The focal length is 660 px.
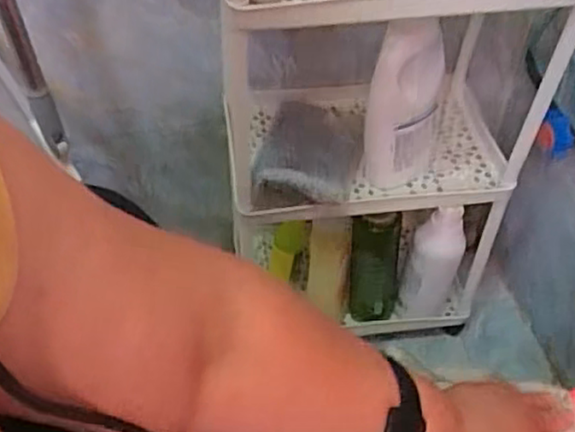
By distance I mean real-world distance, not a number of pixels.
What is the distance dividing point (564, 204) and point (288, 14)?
0.48 meters

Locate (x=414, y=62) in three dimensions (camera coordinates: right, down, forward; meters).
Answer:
(0.123, -0.148, 0.636)

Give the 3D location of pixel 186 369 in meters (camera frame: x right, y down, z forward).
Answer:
(-0.046, 0.070, 0.305)

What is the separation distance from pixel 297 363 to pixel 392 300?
55.6cm

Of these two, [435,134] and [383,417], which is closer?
[383,417]

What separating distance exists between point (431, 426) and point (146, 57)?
20.69 inches

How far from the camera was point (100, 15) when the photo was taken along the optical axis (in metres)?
0.72

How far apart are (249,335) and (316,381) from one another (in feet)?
0.18

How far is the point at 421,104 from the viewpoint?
670 mm

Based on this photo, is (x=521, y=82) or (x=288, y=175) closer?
(x=288, y=175)

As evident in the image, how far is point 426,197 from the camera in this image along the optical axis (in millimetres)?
719

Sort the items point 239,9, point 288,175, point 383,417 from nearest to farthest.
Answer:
point 383,417, point 239,9, point 288,175

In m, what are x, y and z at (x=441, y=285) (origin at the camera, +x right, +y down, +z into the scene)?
(0.201, 0.090, 0.871)

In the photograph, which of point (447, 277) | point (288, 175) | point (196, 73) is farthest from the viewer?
point (447, 277)

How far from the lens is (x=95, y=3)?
70.6 cm

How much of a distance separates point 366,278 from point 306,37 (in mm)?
325

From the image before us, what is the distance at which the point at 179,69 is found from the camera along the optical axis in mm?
775

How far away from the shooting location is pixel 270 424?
36.2 cm

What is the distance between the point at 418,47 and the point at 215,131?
307 millimetres

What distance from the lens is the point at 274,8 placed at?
1.644 feet

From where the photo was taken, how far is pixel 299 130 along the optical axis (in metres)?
0.82

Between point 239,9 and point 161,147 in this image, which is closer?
point 239,9

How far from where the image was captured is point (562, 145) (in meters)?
0.76
